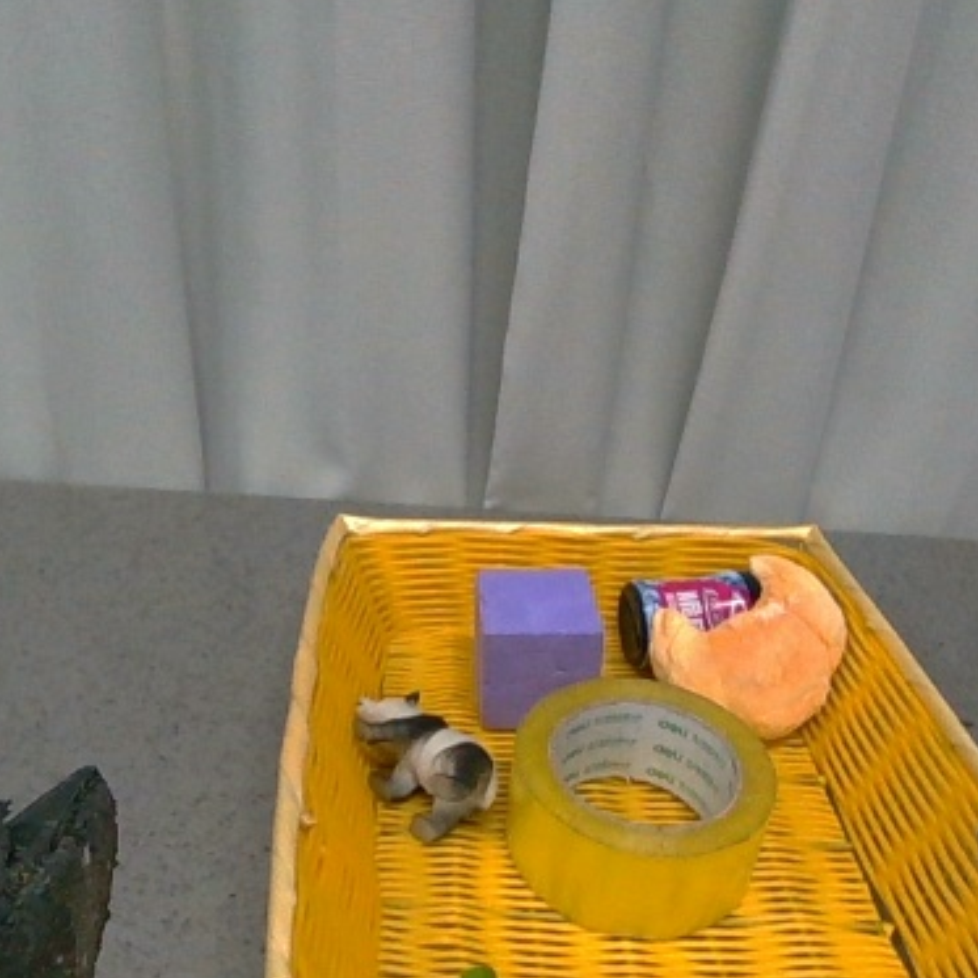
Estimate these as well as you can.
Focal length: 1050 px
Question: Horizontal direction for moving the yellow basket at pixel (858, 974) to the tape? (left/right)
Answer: left

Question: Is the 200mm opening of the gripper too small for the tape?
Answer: No

